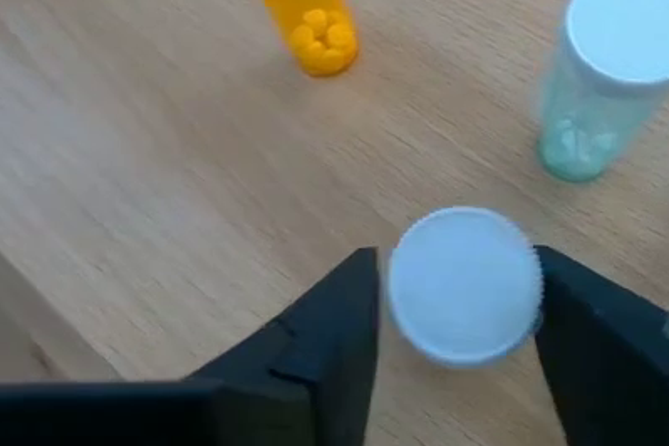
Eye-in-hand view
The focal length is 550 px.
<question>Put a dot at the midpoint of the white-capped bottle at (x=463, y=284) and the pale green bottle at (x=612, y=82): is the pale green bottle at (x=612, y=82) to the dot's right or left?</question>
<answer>Right</answer>
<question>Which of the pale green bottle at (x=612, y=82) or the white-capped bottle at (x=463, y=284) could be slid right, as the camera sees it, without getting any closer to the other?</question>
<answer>The pale green bottle</answer>
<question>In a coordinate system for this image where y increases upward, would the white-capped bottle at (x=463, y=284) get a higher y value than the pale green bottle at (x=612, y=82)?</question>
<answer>No</answer>
